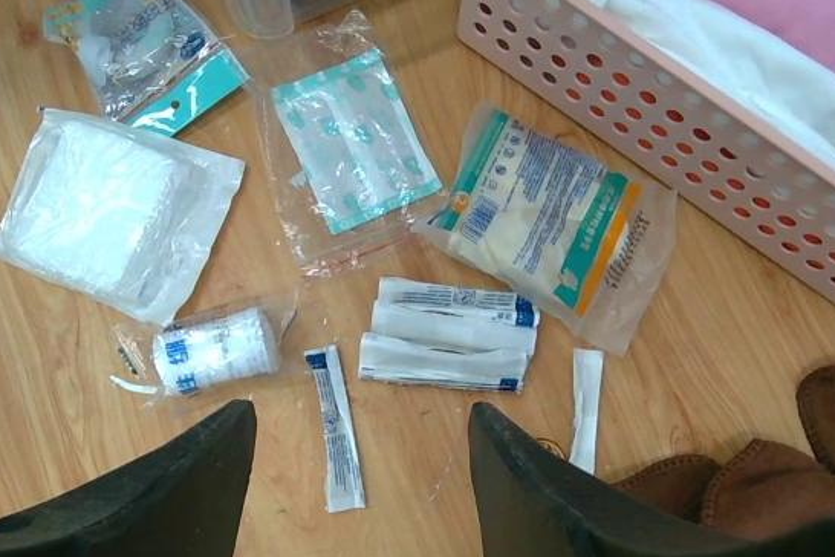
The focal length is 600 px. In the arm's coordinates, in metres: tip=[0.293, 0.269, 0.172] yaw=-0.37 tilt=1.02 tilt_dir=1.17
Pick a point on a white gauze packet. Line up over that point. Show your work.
White gauze packet: at (116, 211)
Spot straight below the gripper: (358, 423)
Gap right in the image ~ -0.124 m
Gap up in the image ~ 0.105 m
Image right, in the arm's axes = (cos(yaw), sin(yaw)) = (cos(-0.37), sin(-0.37)) = (0.932, -0.362)
Image up, in the arm's axes = (-sin(yaw), cos(yaw)) = (0.362, 0.932)
Move = gap right * image right + gap up * image up = -0.124 * (0.932, -0.362) + 0.105 * (0.362, 0.932) = (-0.078, 0.143) m
Goal = tip + move = (0.293, 0.269) + (-0.078, 0.143) = (0.215, 0.412) m
Length of the move = sqrt((-0.078)**2 + 0.143**2) = 0.163 m
Already lined up (within 0.02 m)? 0.163 >= 0.02, so no
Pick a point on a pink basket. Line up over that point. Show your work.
Pink basket: at (568, 51)
Spot straight below the gripper: (358, 423)
Gap right in the image ~ 0.096 m
Gap up in the image ~ 0.172 m
Image right, in the arm's axes = (cos(yaw), sin(yaw)) = (cos(-0.37), sin(-0.37)) = (0.932, -0.362)
Image up, in the arm's axes = (-sin(yaw), cos(yaw)) = (0.362, 0.932)
Move = gap right * image right + gap up * image up = 0.096 * (0.932, -0.362) + 0.172 * (0.362, 0.932) = (0.152, 0.126) m
Goal = tip + move = (0.293, 0.269) + (0.152, 0.126) = (0.445, 0.395) m
Length of the move = sqrt(0.152**2 + 0.126**2) = 0.197 m
Already lined up (within 0.02 m)? 0.197 >= 0.02, so no
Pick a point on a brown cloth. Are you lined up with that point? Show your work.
Brown cloth: at (773, 488)
Spot straight below the gripper: (358, 423)
Gap right in the image ~ 0.195 m
Gap up in the image ~ -0.030 m
Image right, in the arm's axes = (cos(yaw), sin(yaw)) = (cos(-0.37), sin(-0.37)) = (0.932, -0.362)
Image up, in the arm's axes = (-sin(yaw), cos(yaw)) = (0.362, 0.932)
Move = gap right * image right + gap up * image up = 0.195 * (0.932, -0.362) + (-0.030) * (0.362, 0.932) = (0.171, -0.099) m
Goal = tip + move = (0.293, 0.269) + (0.171, -0.099) = (0.464, 0.170) m
Length of the move = sqrt(0.171**2 + (-0.099)**2) = 0.198 m
Lined up (within 0.02 m)? 0.198 >= 0.02, so no
